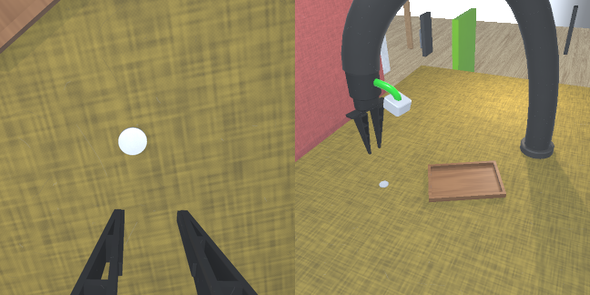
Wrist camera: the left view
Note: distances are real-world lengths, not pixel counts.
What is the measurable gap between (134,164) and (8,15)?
140 mm

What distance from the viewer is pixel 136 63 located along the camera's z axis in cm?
21.6

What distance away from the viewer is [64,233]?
0.26 m

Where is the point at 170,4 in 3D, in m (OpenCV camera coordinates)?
(0.016, -0.099, 0.206)

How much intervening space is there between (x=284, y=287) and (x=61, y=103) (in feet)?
0.89

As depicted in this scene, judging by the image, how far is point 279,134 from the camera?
244 mm

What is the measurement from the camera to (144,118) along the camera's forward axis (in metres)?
0.23

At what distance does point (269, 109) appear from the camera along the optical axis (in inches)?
9.33

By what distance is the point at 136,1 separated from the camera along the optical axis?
0.20m

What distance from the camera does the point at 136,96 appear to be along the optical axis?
224mm

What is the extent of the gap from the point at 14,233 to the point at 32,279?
0.05 meters

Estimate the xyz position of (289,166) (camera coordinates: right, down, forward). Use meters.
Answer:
(0.118, 0.016, 0.254)

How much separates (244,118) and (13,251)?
22.7cm

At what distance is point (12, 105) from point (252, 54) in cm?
18.2

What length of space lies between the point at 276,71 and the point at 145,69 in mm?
99

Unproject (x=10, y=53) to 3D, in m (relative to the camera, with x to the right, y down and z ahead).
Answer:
(-0.097, -0.067, 0.206)

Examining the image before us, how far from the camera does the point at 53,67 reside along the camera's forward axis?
0.694 ft

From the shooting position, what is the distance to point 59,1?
19.9cm
